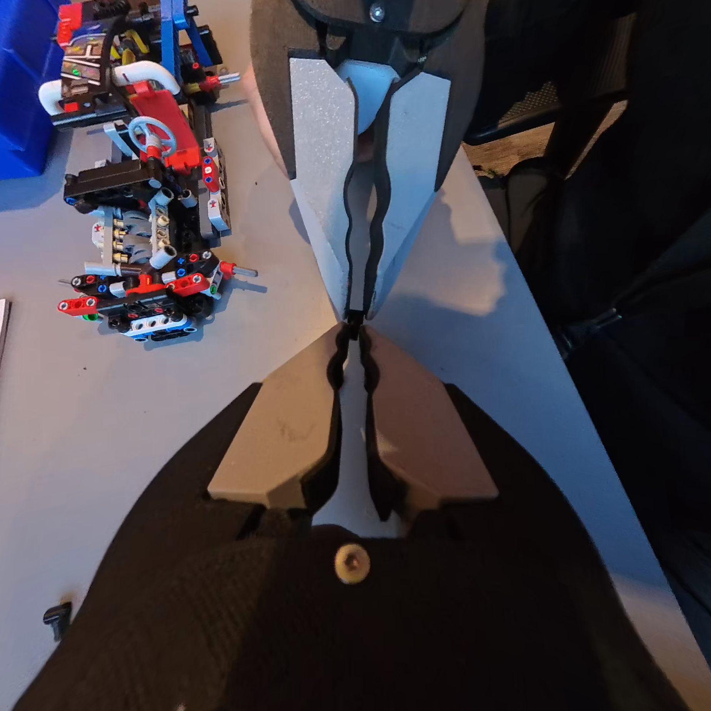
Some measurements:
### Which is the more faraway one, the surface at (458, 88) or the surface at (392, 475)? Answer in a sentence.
Of the surface at (458, 88) and the surface at (392, 475), the one farther from the camera is the surface at (458, 88).

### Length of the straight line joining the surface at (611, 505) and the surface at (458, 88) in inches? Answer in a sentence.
The Euclidean distance from the surface at (611, 505) to the surface at (458, 88) measures 8.4 inches.

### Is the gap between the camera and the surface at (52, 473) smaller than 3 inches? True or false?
False.

